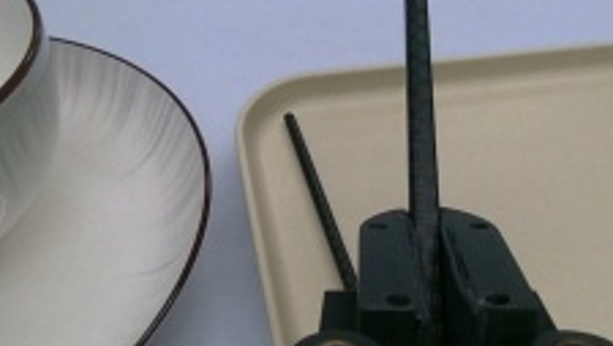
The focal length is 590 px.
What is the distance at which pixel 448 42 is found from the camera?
0.292m

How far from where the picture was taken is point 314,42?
0.291 metres

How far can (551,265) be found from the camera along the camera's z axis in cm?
19.3

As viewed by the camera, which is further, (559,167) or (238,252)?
(559,167)

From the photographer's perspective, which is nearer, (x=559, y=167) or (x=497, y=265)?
(x=497, y=265)

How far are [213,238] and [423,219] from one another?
0.120m

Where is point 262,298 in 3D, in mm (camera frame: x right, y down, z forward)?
(-14, 40, 187)

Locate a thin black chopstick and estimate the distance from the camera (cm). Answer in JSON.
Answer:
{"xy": [418, 104], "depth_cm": 11.4}

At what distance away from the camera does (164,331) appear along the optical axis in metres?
0.179

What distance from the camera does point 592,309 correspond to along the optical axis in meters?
0.181

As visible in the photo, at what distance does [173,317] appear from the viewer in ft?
0.600

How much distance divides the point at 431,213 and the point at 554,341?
34 mm

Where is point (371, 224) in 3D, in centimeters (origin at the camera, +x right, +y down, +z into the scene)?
(1.1, 0.9, 9.8)

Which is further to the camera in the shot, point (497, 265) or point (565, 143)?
point (565, 143)

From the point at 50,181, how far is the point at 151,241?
0.158ft

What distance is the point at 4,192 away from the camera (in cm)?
15.5

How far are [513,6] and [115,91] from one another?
8.30 inches

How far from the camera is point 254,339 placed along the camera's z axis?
0.580ft
